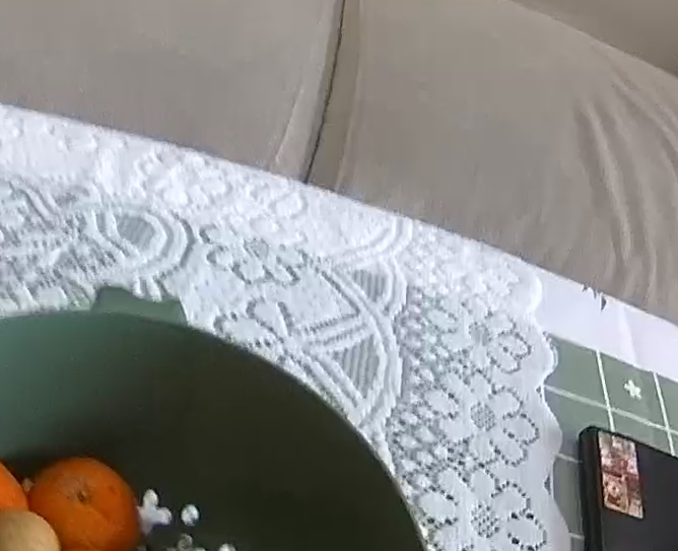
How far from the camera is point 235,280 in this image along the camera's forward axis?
0.42 metres

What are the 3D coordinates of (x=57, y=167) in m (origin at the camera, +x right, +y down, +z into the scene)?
(-0.171, -0.070, 0.447)

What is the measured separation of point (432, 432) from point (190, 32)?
1.474ft

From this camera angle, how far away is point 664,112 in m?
0.85

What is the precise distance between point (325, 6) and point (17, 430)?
26.69 inches

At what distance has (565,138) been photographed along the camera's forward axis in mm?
692

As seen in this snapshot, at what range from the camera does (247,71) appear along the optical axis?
2.115 feet

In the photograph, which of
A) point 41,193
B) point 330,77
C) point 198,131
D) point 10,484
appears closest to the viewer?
point 10,484

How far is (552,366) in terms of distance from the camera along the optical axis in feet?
1.48

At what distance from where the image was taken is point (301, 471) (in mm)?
259

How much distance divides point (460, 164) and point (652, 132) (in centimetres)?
30.2

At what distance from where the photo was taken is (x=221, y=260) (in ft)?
1.40

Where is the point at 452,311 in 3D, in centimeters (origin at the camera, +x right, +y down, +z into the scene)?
(6.8, 2.0, 45.6)

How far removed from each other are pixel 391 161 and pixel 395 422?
0.897 ft

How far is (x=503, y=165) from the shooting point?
24.78 inches

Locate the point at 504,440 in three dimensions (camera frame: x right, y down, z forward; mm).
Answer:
(89, 84, 389)

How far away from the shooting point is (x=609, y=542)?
342mm

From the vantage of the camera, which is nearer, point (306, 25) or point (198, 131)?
point (198, 131)

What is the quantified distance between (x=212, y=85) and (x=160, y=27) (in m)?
0.10

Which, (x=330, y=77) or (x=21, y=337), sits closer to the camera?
(x=21, y=337)

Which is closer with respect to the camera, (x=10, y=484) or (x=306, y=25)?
(x=10, y=484)

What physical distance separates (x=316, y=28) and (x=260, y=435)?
1.920 ft

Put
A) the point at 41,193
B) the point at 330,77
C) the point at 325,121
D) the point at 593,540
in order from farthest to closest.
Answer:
the point at 330,77
the point at 325,121
the point at 41,193
the point at 593,540
